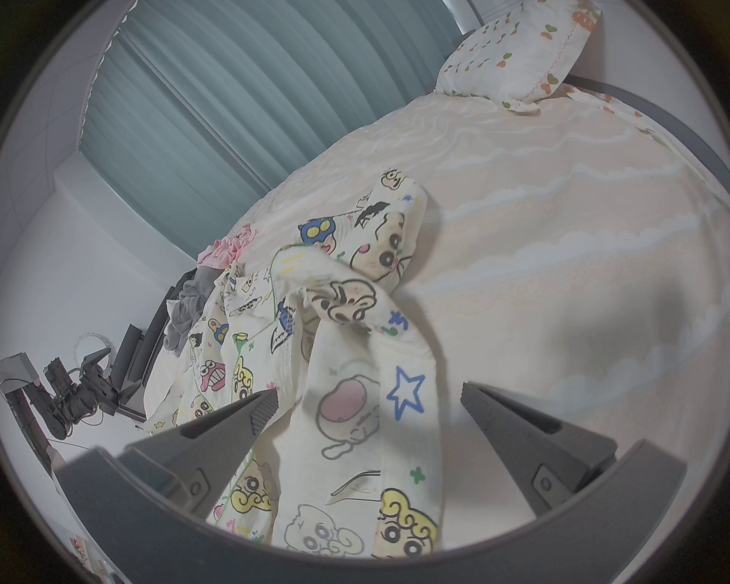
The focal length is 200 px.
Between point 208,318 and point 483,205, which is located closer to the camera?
point 483,205

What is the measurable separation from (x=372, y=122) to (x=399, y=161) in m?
1.124

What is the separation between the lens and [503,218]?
12.2 centimetres

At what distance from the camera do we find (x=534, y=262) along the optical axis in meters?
0.093

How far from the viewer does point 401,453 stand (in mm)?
80

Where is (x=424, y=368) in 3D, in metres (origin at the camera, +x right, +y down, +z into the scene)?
(0.031, 0.039, 0.094)

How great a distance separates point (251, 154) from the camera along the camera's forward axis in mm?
1147

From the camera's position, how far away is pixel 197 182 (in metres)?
1.275

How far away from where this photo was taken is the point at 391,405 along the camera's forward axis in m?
0.095

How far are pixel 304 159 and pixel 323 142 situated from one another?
0.188 m

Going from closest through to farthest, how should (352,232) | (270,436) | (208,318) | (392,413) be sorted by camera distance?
(392,413) < (270,436) < (352,232) < (208,318)

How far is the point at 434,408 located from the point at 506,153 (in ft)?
0.821

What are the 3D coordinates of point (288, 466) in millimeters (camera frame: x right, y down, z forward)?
(-50, 114, 97)

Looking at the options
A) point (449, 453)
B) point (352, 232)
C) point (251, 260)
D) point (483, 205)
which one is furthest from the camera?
point (251, 260)

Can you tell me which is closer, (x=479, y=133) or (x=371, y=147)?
(x=479, y=133)

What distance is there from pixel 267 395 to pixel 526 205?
208 millimetres

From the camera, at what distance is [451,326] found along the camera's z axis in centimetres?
10.4

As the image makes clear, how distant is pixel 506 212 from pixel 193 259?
10.003 feet

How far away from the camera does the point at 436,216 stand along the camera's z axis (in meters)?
0.160

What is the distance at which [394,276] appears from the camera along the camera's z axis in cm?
13.2

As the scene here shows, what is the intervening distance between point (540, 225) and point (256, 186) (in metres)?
1.806

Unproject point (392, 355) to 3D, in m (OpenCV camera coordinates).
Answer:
(0.016, 0.035, 0.107)

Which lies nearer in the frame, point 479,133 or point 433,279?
point 433,279
